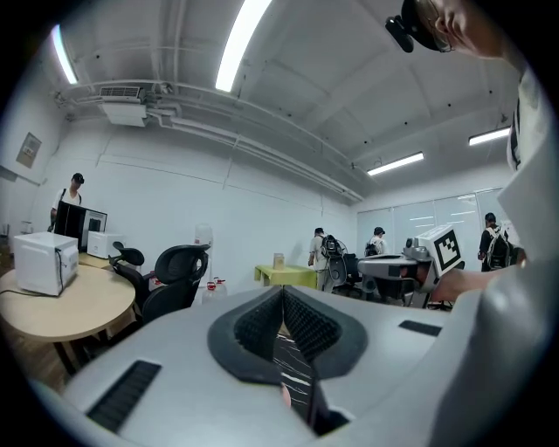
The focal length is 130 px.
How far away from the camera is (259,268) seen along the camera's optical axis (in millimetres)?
2242

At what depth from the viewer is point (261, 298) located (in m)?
0.082

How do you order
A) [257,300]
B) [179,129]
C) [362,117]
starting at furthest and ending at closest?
[362,117]
[179,129]
[257,300]

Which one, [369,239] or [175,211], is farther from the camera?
[369,239]

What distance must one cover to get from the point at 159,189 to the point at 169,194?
0.186 meters

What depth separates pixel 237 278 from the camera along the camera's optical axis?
2118 millimetres

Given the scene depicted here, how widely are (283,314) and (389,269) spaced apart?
193 millimetres

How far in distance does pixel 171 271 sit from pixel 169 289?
79 millimetres

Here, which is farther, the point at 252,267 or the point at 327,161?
the point at 327,161

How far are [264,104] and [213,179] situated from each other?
70.67 inches

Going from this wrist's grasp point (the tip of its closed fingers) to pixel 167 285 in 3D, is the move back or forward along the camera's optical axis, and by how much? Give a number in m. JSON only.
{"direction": "forward", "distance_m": 0.233}

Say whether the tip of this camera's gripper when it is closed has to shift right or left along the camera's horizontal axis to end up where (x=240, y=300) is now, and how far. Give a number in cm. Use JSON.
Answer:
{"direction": "left", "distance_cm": 3.4}

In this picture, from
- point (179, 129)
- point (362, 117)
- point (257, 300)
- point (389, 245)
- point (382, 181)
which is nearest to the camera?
point (257, 300)

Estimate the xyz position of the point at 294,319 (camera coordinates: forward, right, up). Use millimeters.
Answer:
(83, 11, -70)

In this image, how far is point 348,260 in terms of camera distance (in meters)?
3.433

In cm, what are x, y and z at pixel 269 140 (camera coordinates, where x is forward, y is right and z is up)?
(245.1, -22.1, 170.1)

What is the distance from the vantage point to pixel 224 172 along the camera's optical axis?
221.9cm

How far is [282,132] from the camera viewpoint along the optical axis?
7.472ft

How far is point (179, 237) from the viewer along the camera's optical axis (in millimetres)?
1735

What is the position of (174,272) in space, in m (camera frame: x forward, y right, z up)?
(0.401, -0.398, -0.186)

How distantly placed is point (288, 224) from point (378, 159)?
10.014ft

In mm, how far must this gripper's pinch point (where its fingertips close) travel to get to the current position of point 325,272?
2342

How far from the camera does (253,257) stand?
231.4 cm

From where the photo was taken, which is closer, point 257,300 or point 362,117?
point 257,300

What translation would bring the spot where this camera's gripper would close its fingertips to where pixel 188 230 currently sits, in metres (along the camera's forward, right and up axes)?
(1.706, -1.441, -0.062)

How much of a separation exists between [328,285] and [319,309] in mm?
2540

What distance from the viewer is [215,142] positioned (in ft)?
7.095
